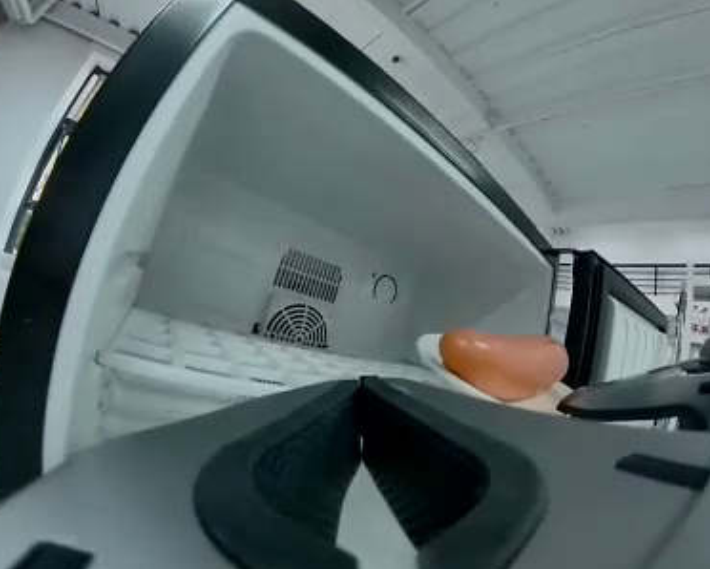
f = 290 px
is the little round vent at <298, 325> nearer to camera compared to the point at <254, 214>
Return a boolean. False
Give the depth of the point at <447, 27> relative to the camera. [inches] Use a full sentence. The point at <447, 27> has a depth from the camera of 46.5 in.
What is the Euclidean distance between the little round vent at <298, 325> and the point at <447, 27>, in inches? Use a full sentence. distance from the little round vent at <298, 325> to the point at <447, 27> is roughly 70.6 in
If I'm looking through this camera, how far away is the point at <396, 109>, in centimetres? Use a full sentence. The distance from the camera to the point at <396, 109> is 12.6 cm.
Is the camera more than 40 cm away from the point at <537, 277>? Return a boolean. False
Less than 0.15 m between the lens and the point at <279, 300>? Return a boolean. False
